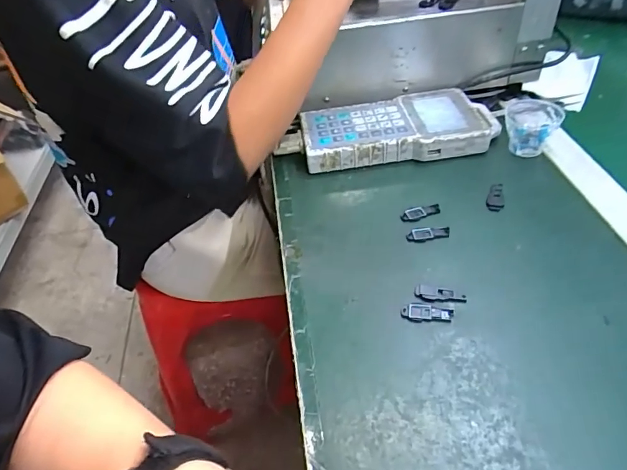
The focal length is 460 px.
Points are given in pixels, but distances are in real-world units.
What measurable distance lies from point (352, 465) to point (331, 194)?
0.892 feet

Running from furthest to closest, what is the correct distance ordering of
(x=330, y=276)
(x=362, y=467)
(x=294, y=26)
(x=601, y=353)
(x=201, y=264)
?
(x=201, y=264) > (x=294, y=26) > (x=330, y=276) > (x=601, y=353) > (x=362, y=467)

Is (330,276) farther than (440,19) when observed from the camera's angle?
No

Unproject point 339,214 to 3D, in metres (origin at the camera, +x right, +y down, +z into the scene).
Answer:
(0.027, -0.021, 0.460)

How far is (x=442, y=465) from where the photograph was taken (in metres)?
0.286

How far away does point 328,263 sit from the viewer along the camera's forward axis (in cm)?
41.7

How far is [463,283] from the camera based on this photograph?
381 millimetres

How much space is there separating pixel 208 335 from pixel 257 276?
1.867ft

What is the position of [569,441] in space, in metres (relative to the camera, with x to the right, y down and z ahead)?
(0.162, 0.130, 0.287)

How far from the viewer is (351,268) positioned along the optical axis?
0.409m

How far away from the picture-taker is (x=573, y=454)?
0.925ft

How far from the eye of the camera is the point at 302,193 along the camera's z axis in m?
0.491

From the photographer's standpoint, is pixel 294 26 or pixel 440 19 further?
pixel 440 19

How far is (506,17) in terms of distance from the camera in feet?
1.713

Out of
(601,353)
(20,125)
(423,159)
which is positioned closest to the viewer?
(601,353)

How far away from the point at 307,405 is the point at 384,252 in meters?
0.158

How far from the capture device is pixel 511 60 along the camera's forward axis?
561 millimetres

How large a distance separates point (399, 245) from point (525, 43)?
32.4cm

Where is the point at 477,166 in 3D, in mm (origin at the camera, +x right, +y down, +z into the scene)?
(179, -75, 497)

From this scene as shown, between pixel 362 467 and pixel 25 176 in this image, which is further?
pixel 25 176

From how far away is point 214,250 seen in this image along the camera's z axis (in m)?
0.659

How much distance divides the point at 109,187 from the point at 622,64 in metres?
0.824

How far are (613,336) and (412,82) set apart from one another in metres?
0.367
